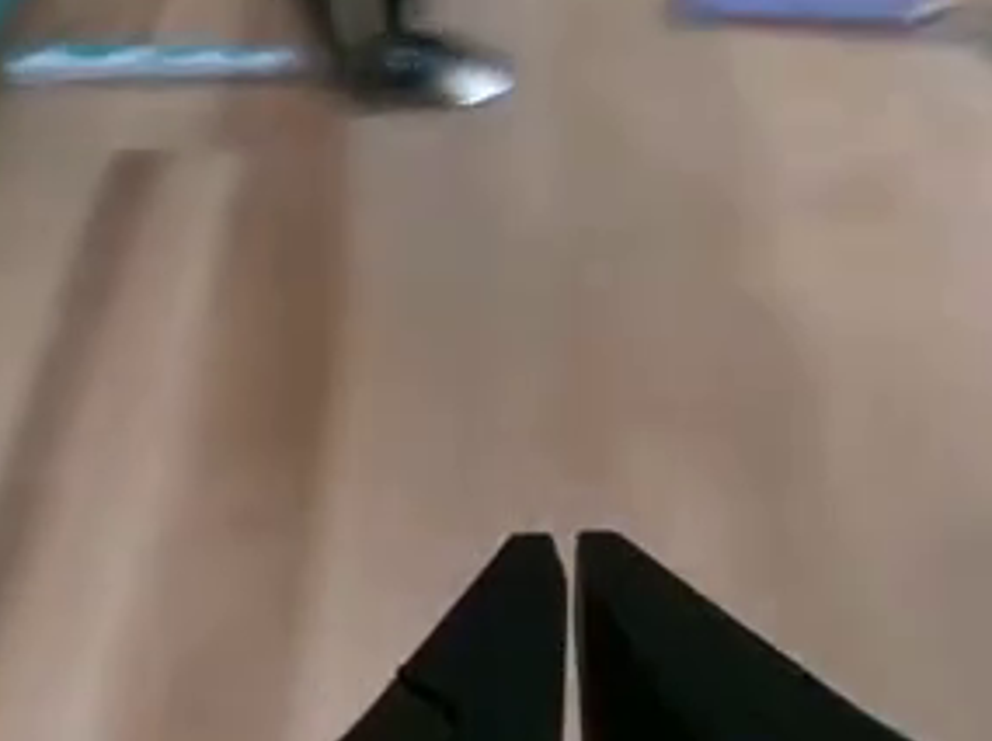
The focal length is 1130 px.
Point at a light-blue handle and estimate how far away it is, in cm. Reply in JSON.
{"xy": [708, 5], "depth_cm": 43.3}
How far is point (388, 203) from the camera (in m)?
0.366
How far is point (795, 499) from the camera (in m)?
0.294
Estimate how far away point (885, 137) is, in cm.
38.7
